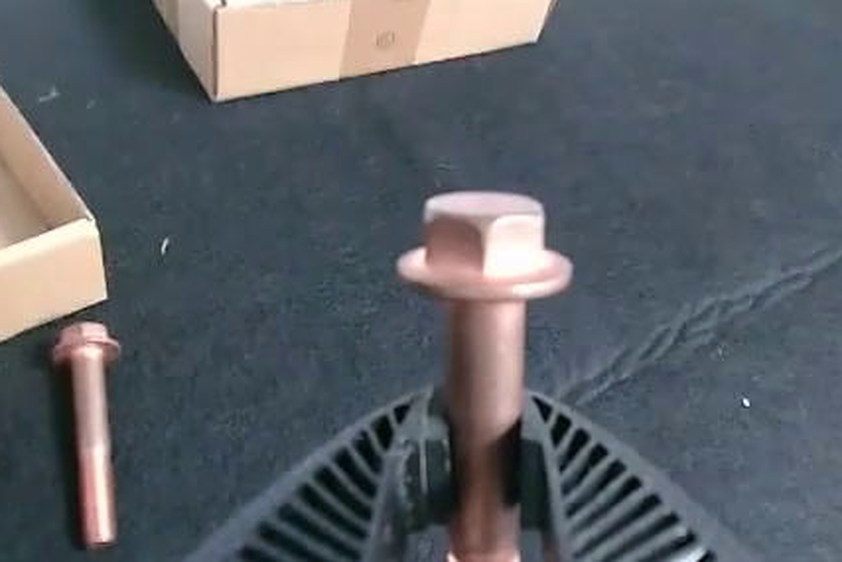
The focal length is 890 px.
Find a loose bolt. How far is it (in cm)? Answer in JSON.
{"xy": [87, 428], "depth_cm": 26.6}
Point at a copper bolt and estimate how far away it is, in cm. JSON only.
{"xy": [482, 381], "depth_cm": 11.8}
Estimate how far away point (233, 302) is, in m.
0.315
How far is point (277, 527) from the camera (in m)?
0.093
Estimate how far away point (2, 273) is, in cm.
26.1
